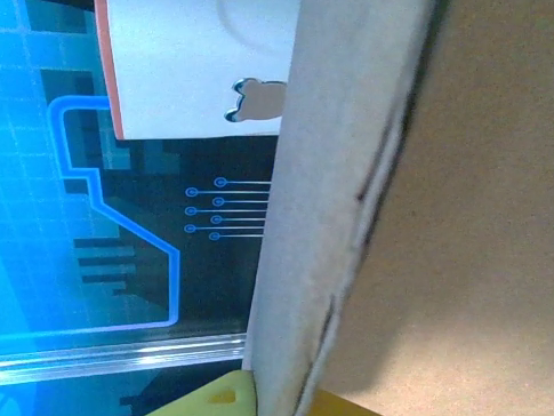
The estimated depth of the spot at pixel (151, 93) from the camera is 0.233 m.
The distance from the camera to the spot at pixel (219, 98) is 0.250 m.
The camera's distance to the spot at pixel (539, 285) comes out to 0.130 m.
From the viewpoint of this photo, the spot at pixel (450, 342) is 0.143 m away.
